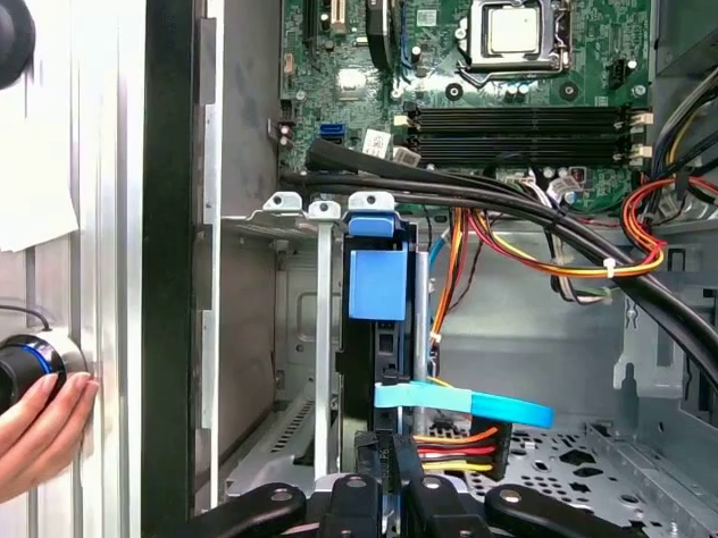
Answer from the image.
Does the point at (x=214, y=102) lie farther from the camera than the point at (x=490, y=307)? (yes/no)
No
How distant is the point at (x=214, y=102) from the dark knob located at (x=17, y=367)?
Approximately 28 cm
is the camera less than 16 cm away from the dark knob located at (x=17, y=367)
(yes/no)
No
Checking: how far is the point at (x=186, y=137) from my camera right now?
Approximately 16 cm
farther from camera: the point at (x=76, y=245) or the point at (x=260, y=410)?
The point at (x=76, y=245)
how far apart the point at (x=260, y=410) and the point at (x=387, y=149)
Approximately 18 cm
